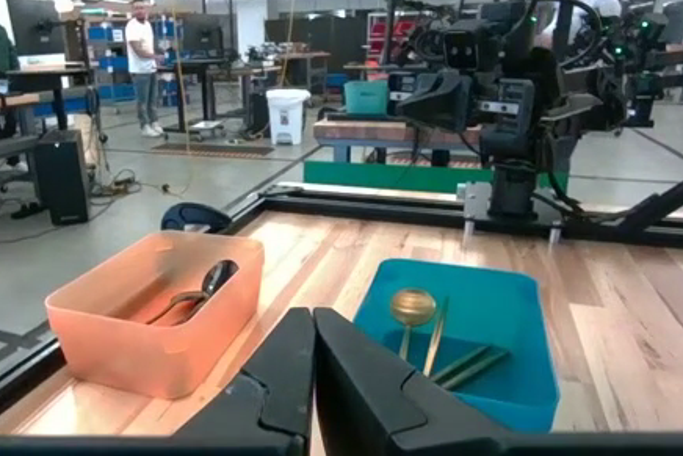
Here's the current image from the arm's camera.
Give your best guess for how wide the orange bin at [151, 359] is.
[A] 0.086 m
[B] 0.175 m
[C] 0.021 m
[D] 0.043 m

B

